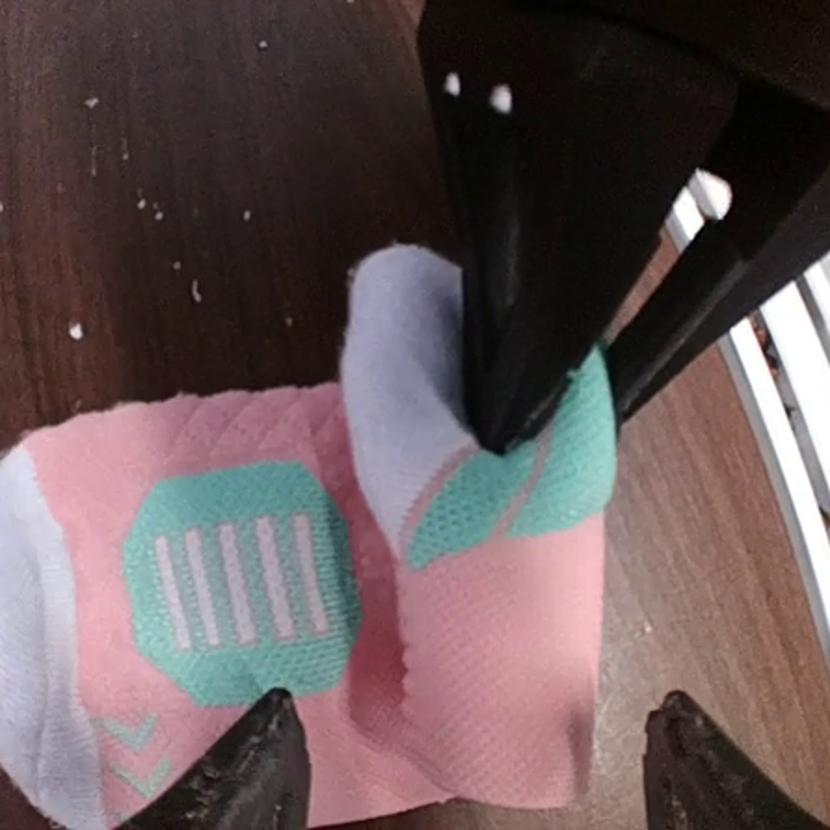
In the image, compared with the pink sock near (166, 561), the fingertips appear lower.
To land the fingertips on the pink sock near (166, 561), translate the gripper 0.059 metres to the left, 0.014 metres up and 0.022 metres forward.
